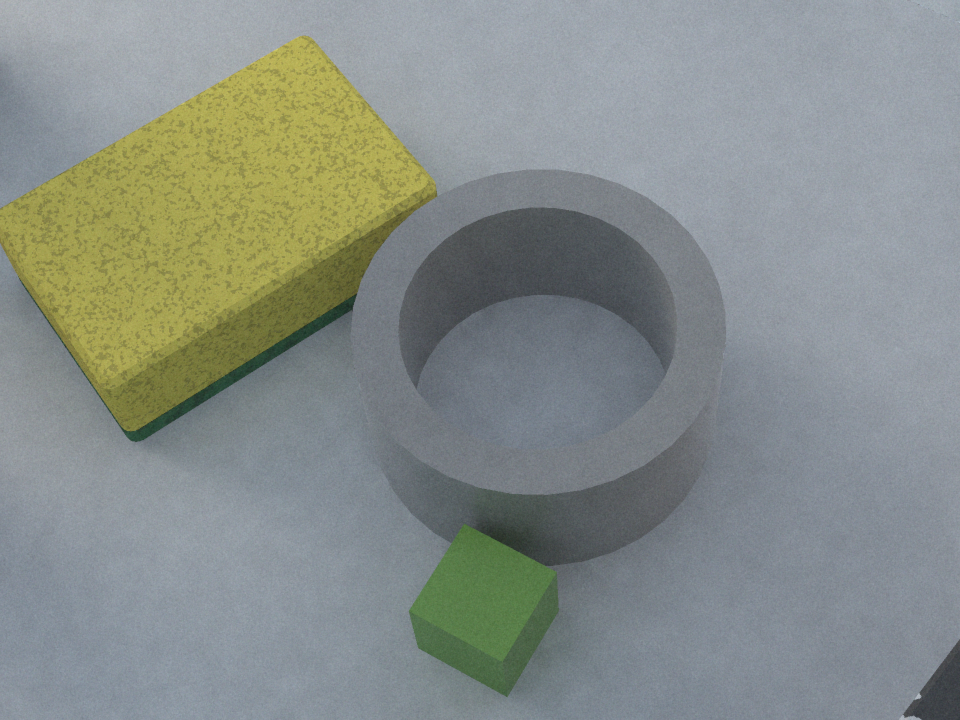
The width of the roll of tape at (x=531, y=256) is 0.100 m.
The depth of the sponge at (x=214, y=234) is 0.523 m.
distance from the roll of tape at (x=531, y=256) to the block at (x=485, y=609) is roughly 0.114 m
